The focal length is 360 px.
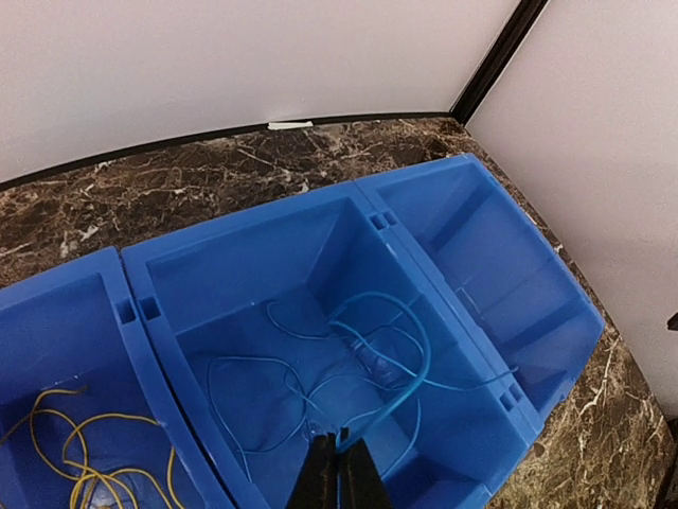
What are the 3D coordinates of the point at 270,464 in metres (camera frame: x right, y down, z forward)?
(-0.041, 0.145, 0.222)

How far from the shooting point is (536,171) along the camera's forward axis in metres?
0.577

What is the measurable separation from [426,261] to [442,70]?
0.468m

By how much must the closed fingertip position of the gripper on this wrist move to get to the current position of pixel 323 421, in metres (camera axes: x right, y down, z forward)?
(-0.007, 0.069, 0.160)

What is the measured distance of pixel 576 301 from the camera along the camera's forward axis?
263mm

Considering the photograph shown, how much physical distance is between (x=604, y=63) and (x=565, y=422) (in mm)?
525

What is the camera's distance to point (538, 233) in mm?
283

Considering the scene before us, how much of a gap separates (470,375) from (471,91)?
59.7 centimetres

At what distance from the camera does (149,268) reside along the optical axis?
0.555ft

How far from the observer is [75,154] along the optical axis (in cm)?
32.4

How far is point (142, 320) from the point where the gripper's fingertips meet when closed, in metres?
0.106

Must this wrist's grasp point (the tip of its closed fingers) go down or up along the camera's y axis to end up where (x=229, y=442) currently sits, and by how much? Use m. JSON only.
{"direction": "down", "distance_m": 0.075}

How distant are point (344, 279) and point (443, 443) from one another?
141 millimetres

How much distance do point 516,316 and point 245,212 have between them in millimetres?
272

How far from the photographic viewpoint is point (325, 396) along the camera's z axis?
0.867 feet

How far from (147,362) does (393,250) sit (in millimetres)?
148

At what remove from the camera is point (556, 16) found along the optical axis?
436 millimetres

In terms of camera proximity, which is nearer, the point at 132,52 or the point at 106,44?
the point at 106,44

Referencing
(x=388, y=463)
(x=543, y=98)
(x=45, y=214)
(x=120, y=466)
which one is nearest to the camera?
(x=120, y=466)

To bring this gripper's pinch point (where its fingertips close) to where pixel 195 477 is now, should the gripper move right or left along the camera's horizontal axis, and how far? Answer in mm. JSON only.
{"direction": "left", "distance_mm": 54}

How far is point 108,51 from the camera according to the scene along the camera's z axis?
0.259 metres

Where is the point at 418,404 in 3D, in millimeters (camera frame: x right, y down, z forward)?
(63, 105, 238)

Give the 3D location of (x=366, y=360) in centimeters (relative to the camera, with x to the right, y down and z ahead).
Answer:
(2.8, 8.2, 27.8)

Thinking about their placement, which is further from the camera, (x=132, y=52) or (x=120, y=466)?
(x=132, y=52)

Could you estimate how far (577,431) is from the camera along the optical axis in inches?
12.31

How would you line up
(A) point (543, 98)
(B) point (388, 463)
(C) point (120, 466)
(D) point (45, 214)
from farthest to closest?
(A) point (543, 98) → (D) point (45, 214) → (B) point (388, 463) → (C) point (120, 466)

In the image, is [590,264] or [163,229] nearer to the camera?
[163,229]
